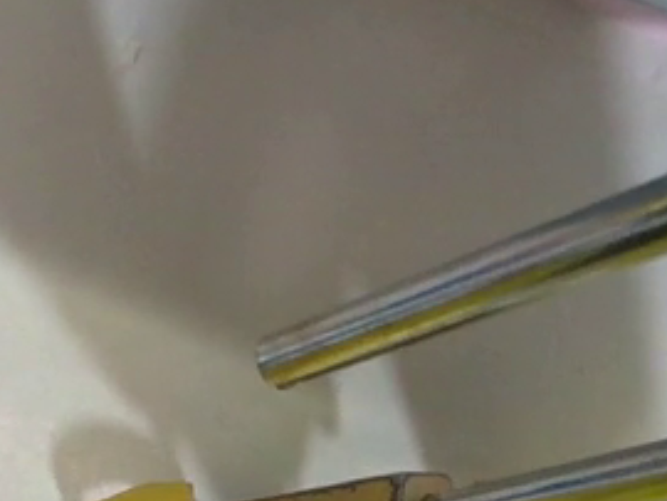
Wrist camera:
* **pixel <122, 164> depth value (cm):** 10.2
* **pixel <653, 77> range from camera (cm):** 9.1
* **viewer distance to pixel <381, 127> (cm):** 9.6
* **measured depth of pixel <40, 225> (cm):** 10.4
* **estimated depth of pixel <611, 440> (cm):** 9.4
